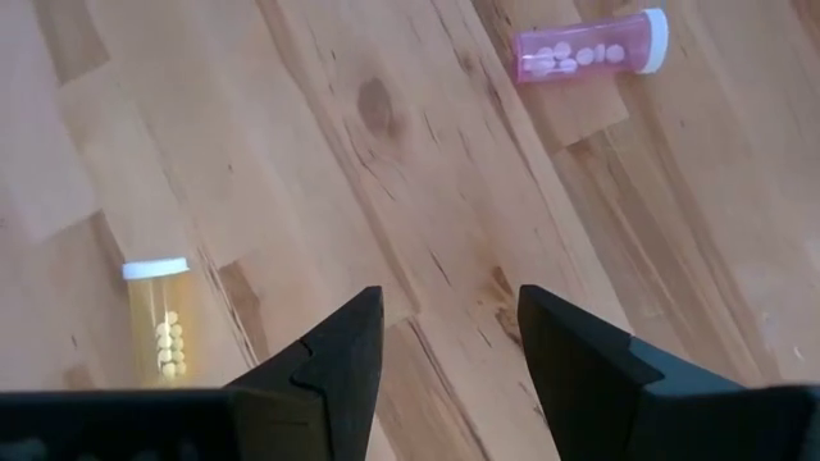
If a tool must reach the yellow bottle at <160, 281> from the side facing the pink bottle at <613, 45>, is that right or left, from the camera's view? right
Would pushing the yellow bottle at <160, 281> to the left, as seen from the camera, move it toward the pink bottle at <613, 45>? no
